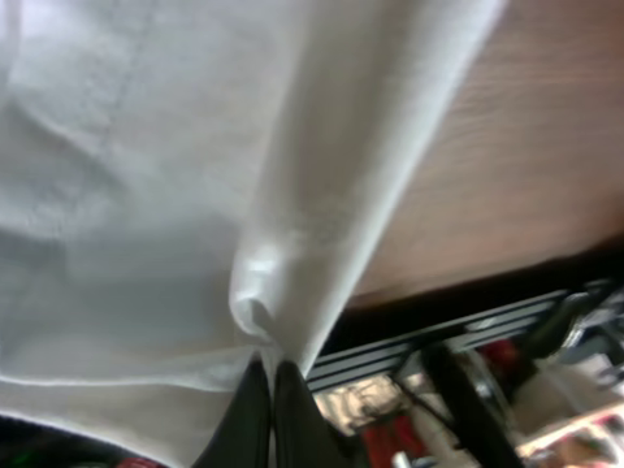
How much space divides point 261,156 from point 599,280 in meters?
0.298

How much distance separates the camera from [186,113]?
11.8 centimetres

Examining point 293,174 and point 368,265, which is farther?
point 368,265

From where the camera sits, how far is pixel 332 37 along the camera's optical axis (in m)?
0.121

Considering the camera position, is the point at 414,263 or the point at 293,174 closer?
the point at 293,174

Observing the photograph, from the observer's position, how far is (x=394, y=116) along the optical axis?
14.4 centimetres

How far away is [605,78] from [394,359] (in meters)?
0.192

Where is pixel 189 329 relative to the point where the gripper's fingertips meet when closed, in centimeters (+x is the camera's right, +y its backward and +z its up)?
(-4.0, -6.9, -0.4)

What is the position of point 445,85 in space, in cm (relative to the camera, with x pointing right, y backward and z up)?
(4.5, -14.8, 5.1)

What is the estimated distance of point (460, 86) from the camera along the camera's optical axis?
0.156 m

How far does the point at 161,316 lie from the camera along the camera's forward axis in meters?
0.159

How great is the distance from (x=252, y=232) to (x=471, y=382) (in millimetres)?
205

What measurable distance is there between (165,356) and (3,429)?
0.097 metres

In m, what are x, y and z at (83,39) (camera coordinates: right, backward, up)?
(-0.054, -0.096, 0.046)

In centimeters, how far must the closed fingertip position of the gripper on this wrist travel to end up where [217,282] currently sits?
7.3

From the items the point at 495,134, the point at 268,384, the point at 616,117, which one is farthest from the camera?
the point at 616,117

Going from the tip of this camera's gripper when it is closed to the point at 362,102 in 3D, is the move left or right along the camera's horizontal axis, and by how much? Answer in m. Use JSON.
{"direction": "right", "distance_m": 0.025}

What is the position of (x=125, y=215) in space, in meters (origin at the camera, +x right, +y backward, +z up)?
(-0.060, -0.130, 0.006)

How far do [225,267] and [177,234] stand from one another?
0.96 inches

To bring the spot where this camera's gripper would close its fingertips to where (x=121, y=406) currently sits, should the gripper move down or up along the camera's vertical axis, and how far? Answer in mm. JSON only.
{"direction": "down", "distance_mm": 42}

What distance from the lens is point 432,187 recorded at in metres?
0.195

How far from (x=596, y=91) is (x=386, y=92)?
109 millimetres

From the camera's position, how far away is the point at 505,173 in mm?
208

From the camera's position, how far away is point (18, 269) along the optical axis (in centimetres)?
12.9

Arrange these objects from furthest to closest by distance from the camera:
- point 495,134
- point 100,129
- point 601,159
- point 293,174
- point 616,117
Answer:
point 601,159
point 616,117
point 495,134
point 293,174
point 100,129

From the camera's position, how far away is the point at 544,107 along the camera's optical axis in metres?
0.182

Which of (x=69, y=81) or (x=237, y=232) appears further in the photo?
(x=237, y=232)
